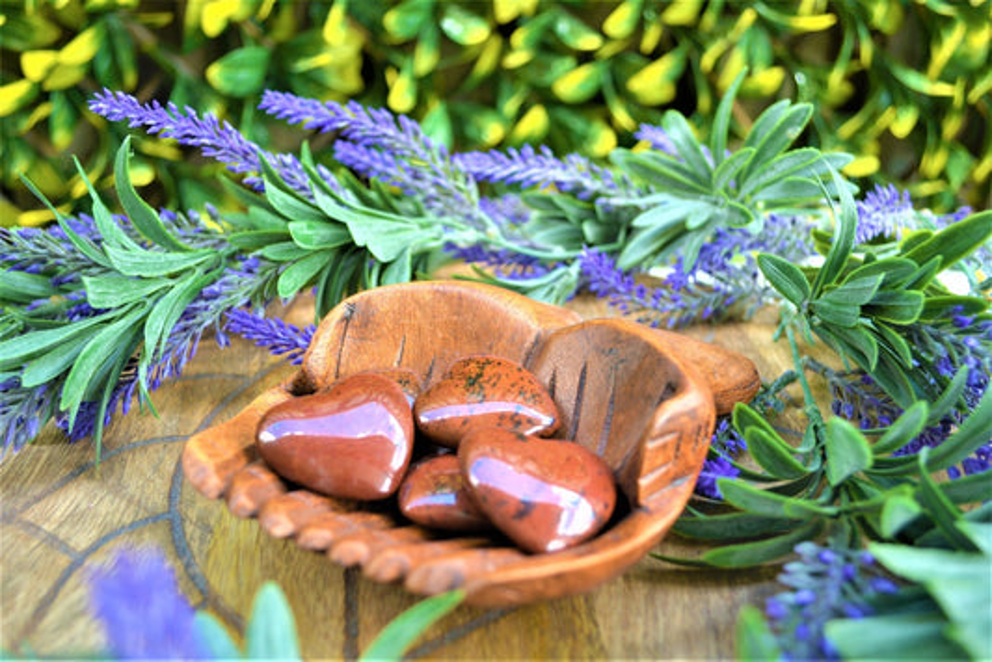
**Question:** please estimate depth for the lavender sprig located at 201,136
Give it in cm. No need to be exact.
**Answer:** roughly 33 centimeters

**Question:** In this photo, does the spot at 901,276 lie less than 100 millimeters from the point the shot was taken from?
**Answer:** no

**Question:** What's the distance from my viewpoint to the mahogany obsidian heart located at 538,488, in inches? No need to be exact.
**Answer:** roughly 9 inches

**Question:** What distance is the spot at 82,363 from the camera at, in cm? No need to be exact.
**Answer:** roughly 29 centimeters

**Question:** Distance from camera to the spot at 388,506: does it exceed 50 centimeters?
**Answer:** no

